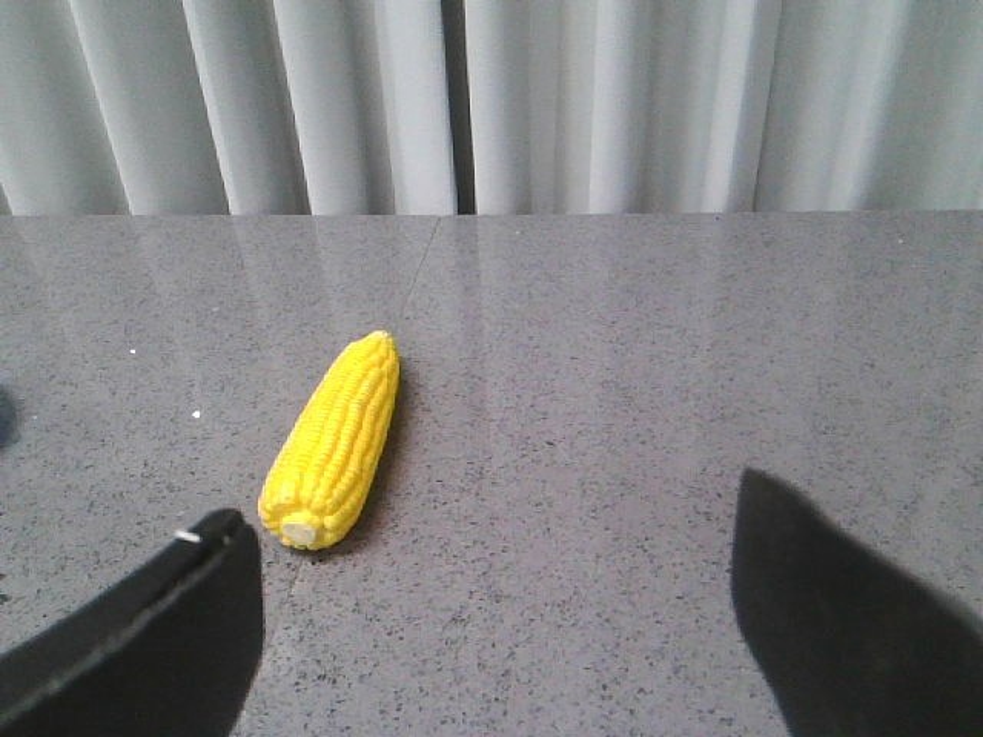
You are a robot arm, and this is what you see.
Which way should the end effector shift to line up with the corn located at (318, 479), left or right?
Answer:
Left
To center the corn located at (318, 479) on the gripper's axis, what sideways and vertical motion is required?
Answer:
Left by 3.4 in, down by 4.7 in
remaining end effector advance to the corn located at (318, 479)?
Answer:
8.9 in
